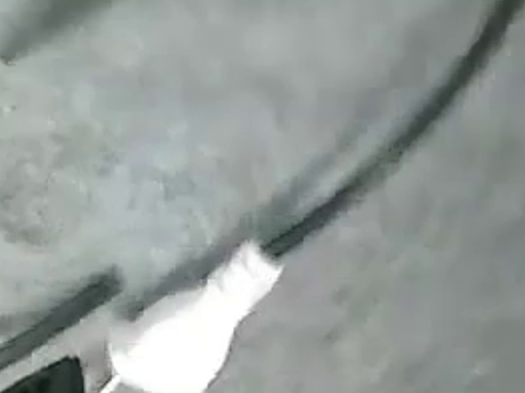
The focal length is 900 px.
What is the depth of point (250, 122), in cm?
17.4
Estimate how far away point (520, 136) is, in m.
0.177
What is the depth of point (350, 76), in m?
0.170
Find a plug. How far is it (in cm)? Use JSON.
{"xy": [168, 356], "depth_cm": 19.9}
